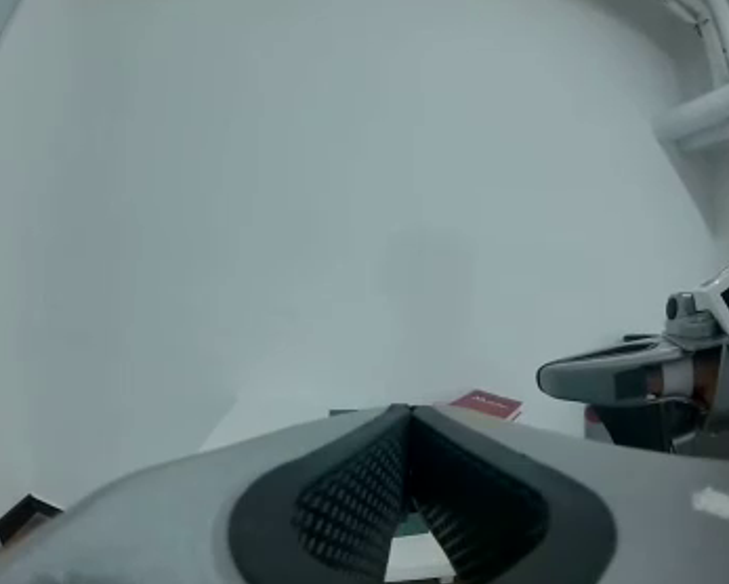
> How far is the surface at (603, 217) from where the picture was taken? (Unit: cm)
103.1 centimeters
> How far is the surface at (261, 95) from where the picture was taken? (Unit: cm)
90.1 centimeters
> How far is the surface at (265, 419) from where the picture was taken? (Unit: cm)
88.7 centimeters
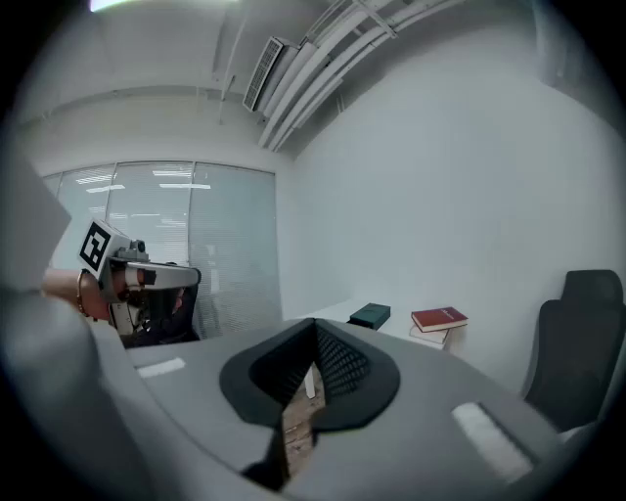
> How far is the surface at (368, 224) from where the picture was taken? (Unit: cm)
109.9 centimeters
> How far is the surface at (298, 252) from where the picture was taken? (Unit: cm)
199.7 centimeters
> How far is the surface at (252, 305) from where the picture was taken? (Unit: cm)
168.9 centimeters
